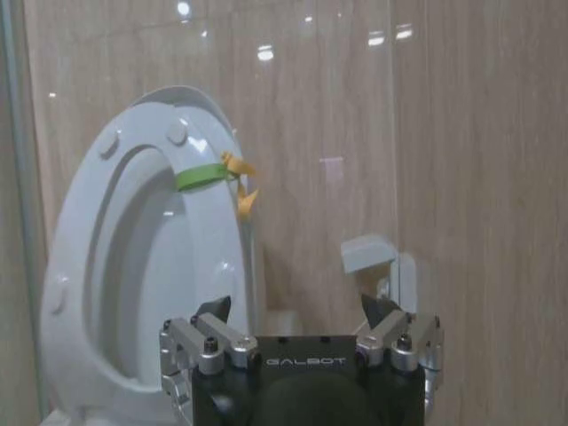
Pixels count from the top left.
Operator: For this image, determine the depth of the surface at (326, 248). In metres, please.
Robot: Estimated at 0.811 metres.
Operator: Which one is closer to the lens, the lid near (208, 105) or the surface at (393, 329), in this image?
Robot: The surface at (393, 329), I think.
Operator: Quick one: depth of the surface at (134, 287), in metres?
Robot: 0.563 metres, roughly.
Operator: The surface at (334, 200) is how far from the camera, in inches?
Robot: Estimated at 31.8 inches.
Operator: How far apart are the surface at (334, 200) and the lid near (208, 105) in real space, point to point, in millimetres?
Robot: Just about 399 millimetres.
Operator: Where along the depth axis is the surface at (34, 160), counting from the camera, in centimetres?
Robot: Roughly 90.3 centimetres from the viewpoint.
